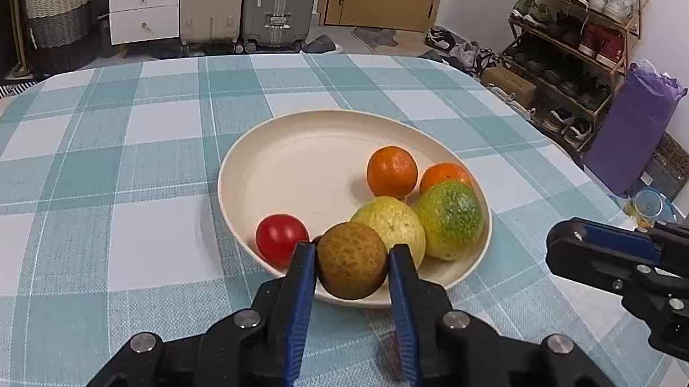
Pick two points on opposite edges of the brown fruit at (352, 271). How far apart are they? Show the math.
True span: about 2.8 cm
Edges: (352, 222), (352, 299)
Span in pixels = 299 - 222 = 77 px
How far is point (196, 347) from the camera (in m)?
0.071
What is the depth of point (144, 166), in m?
0.250
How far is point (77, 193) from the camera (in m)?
0.209
